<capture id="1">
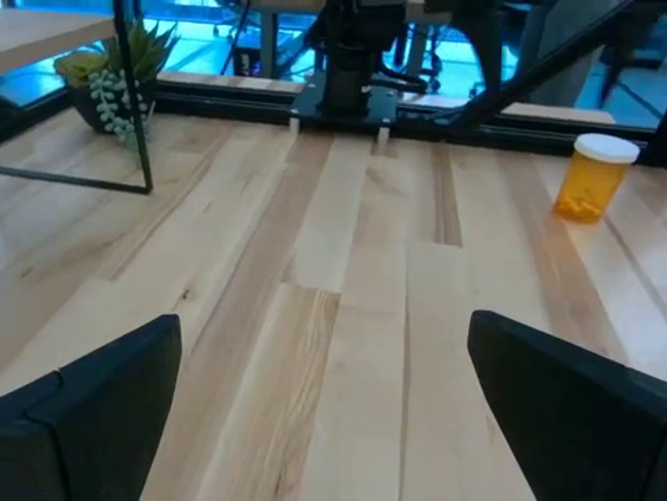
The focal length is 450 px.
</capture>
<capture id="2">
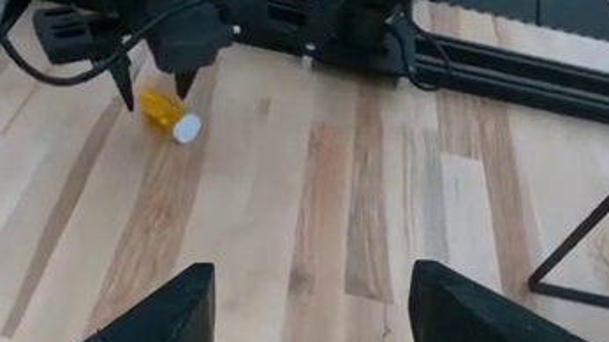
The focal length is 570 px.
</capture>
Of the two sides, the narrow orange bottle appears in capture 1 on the right.
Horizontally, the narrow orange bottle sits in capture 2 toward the left.
